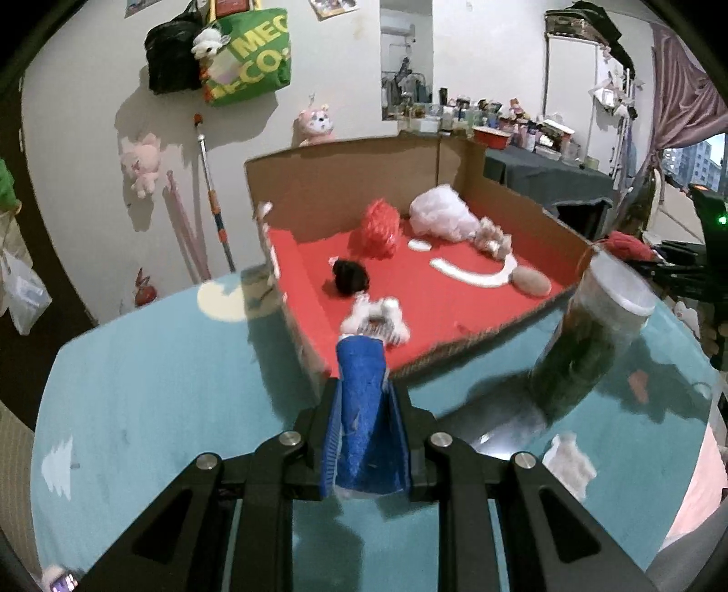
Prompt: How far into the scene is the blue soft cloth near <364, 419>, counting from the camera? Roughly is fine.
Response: 11 centimetres

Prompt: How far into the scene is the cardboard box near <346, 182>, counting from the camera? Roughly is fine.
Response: 34 centimetres

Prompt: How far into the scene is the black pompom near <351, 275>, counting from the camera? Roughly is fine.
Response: 27 centimetres

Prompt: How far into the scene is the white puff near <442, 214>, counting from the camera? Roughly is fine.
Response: 34 centimetres

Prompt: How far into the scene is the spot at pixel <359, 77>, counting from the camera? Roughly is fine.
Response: 89 centimetres

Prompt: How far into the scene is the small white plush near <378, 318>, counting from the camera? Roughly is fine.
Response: 25 centimetres

